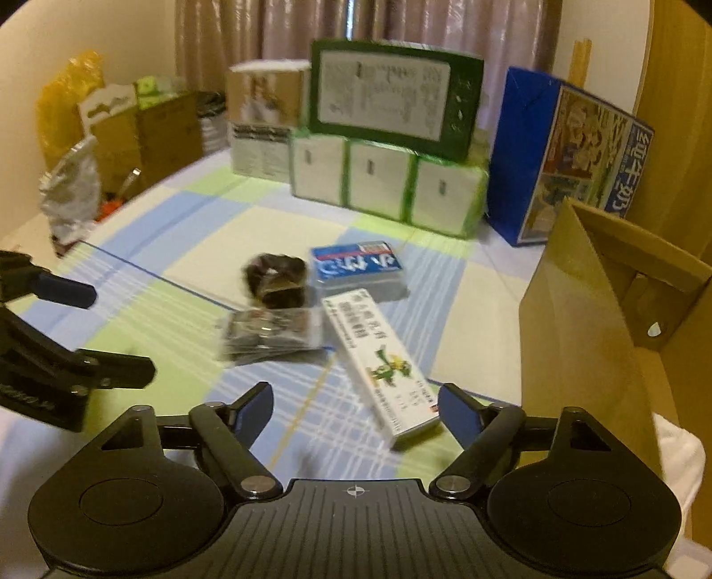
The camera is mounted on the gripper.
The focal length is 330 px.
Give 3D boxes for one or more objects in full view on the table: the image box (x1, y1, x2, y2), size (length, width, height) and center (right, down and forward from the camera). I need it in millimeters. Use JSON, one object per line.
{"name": "clear plastic packet", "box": [220, 308, 324, 364], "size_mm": [80, 35, 21], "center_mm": [-67, 37, 257]}

